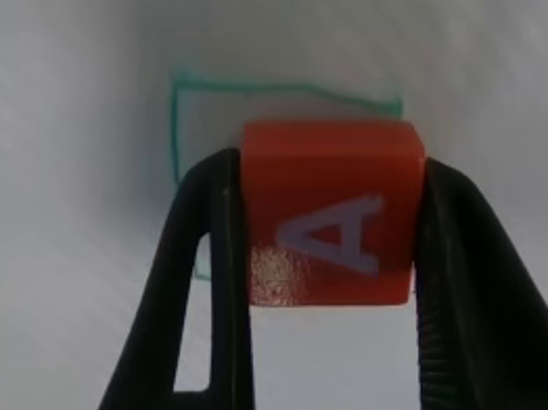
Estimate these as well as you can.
Prompt: How wide is the block from the gripper's point of view? Measure in cm. Reply in plain English.
Response: In reality, the block is 2.7 cm wide.

Prompt: Estimate the real-world distance between the green hand-drawn rectangle at pixel (185, 103) and the block at pixel (331, 218). Measure in cm. Reply in plain English.
Response: The estimated distance from the block to the green hand-drawn rectangle is 3.3 cm.

